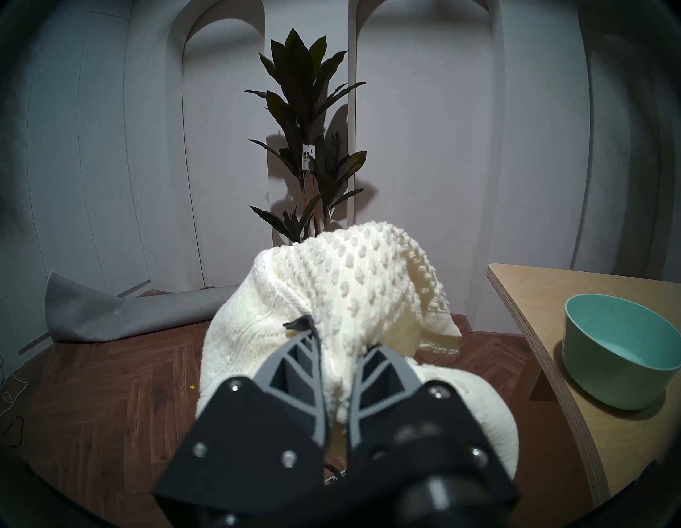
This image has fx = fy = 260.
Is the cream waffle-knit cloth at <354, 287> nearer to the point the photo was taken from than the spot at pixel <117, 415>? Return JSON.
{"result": true}
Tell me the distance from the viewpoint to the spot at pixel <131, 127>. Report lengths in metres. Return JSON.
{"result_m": 1.636}
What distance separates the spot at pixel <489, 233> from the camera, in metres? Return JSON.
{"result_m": 1.371}
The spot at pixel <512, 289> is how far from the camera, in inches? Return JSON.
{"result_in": 12.8}
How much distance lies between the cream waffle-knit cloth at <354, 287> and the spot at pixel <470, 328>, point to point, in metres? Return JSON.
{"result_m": 1.681}
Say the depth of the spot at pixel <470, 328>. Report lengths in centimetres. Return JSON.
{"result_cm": 153.2}
